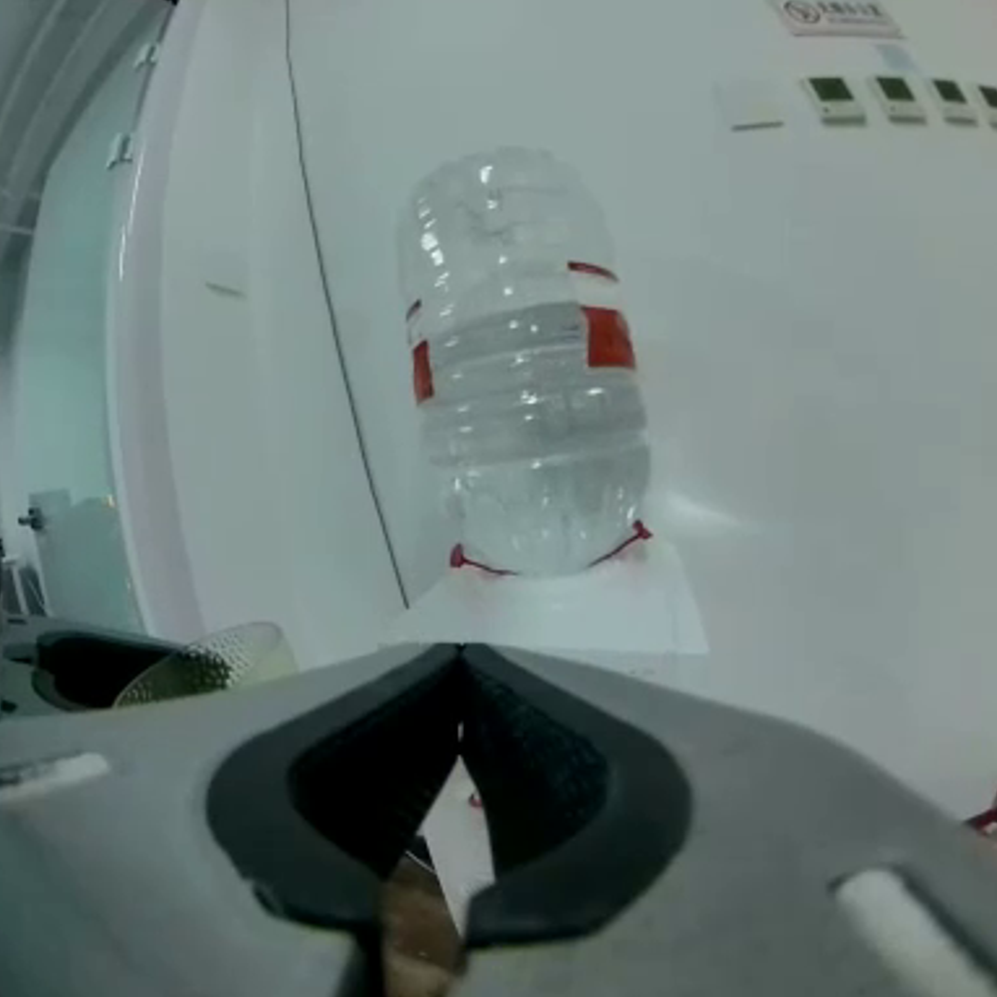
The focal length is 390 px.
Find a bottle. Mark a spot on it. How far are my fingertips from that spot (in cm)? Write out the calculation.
Where the fingertips would meet: at (438, 628), depth: about 10.7 cm
Bottle: at (524, 365), depth: about 33.9 cm
Forward = object depth - fingertip depth = 33.9 - 10.7 = 23.2 cm
Right of the fingertips: about 6.1 cm
Down from the fingertips: about -12.2 cm
Distance = sqrt(forward^2 + right^2 + down^2) = sqrt(23.2^2 + 6.1^2 + (-12.2)^2) = 26.9 cm
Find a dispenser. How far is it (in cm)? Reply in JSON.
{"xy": [540, 615], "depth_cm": 34.3}
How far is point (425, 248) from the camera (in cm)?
39.2
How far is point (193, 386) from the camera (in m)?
0.676
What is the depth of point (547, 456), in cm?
34.0
